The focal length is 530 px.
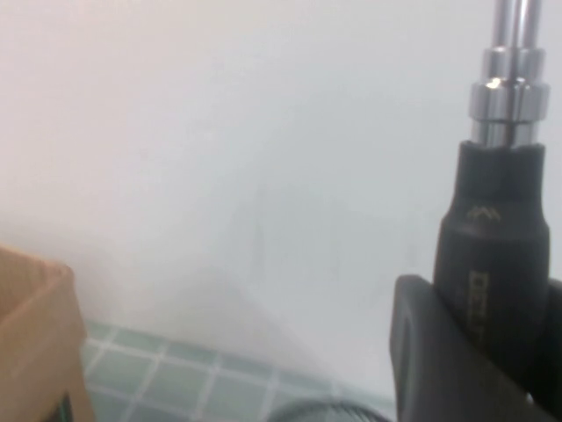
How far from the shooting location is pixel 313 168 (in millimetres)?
356

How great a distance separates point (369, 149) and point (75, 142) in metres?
0.22

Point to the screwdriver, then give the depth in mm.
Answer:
(496, 255), 95 mm

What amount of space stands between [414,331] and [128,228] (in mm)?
367

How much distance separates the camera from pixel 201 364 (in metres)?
0.46

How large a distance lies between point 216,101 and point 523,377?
0.938ft

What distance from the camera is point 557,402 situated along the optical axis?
97 mm

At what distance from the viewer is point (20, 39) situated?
15.29 inches

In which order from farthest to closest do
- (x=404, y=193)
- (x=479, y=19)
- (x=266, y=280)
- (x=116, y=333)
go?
(x=116, y=333) > (x=266, y=280) > (x=404, y=193) > (x=479, y=19)

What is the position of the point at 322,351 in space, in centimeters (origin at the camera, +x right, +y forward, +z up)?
(4.0, 43.2, -11.0)

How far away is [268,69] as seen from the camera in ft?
1.10

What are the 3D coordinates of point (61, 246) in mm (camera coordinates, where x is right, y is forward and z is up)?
(-186, 465, -27)

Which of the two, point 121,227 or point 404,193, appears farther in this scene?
point 121,227

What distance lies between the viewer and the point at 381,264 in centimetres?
37.3

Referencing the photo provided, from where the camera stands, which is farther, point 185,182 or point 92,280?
point 92,280

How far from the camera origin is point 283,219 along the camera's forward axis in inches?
14.97

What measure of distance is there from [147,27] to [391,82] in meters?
0.16

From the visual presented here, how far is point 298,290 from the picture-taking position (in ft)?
1.34
